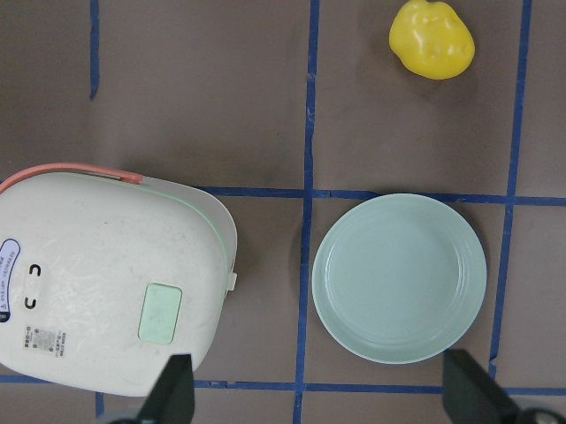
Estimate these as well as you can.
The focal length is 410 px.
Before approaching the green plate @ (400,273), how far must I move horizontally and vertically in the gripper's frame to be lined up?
Right: 12.4 centimeters, then down: 4.5 centimeters.
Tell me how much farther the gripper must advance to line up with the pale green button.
Around 14.3 centimeters.
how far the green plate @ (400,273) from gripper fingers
Around 35.0 centimeters.
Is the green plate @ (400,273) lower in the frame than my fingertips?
No.
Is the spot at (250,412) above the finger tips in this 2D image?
No.
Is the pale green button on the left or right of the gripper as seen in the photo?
Left.
